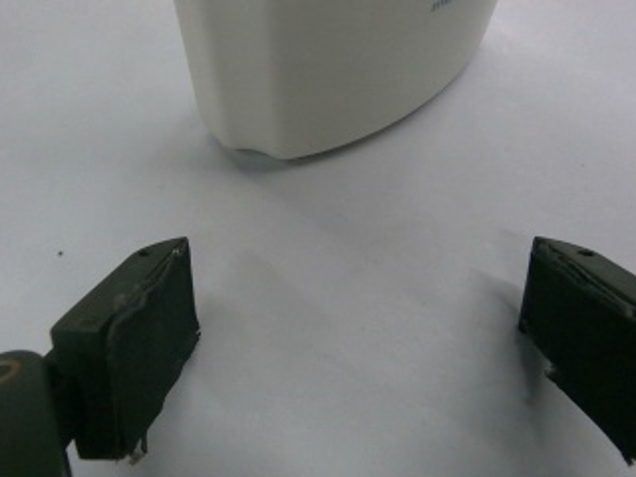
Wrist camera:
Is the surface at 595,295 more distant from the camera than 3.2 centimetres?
Yes.
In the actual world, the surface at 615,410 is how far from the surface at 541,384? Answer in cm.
3.1 centimetres
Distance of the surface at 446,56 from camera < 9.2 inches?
Yes.
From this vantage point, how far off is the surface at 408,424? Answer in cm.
It's roughly 9.3 centimetres from the lens.
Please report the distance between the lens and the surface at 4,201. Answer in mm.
Close to 119 millimetres.
